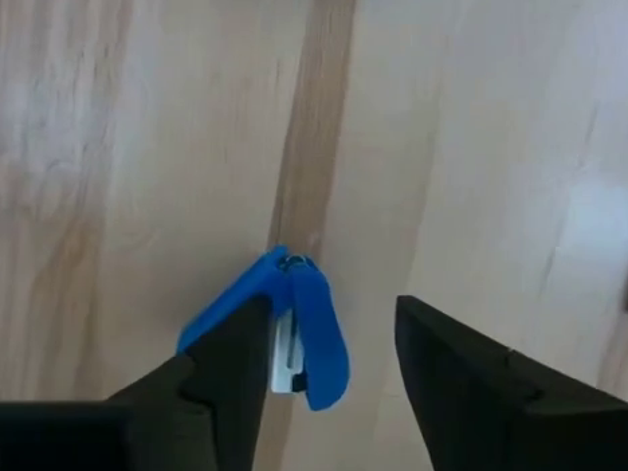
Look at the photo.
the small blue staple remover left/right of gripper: left
